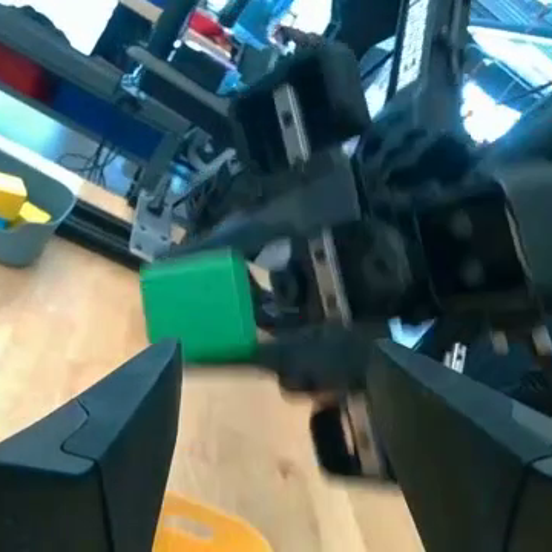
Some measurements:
After rotating the image 180 degrees, would the yellow block near (x=2, y=198) be shown higher than the green cube near (x=197, y=289)? Answer: No.
A gripper starting at the camera moves straight at a fixed speed. Which of the green cube near (x=197, y=289) or the yellow block near (x=2, y=198) takes less time to reach? Answer: The green cube.
If this photo were mirrored horizontally, which would appear on the left, the yellow block near (x=2, y=198) or the green cube near (x=197, y=289)? Answer: The green cube.
Viewing this photo upside down, on which side of the yellow block near (x=2, y=198) does the green cube near (x=197, y=289) appear: right or left? Answer: Left.
